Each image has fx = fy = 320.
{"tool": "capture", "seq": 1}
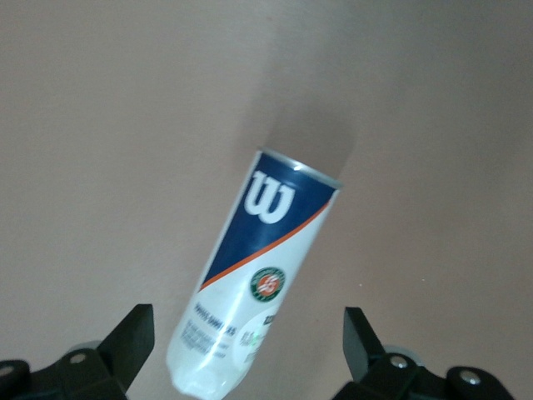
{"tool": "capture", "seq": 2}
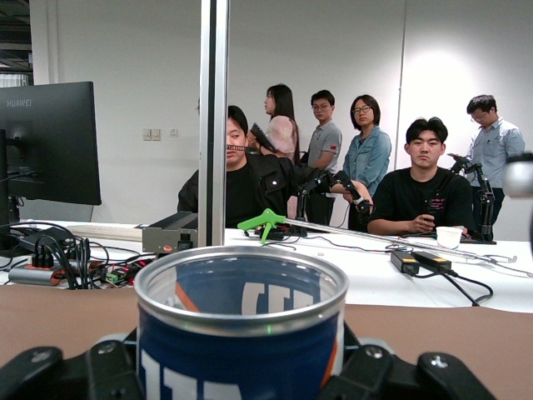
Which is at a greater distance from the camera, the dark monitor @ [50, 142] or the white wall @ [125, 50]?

The white wall.

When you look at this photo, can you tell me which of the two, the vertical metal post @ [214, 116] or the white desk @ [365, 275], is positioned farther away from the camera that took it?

The white desk.

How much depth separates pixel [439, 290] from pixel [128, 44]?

2.666 m.

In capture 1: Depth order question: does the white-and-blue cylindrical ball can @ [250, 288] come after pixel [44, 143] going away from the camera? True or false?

False.

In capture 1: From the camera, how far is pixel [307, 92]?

0.292 m.

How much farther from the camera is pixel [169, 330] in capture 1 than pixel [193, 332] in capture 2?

0.244 m.

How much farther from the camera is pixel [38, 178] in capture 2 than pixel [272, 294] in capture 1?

0.638 m.

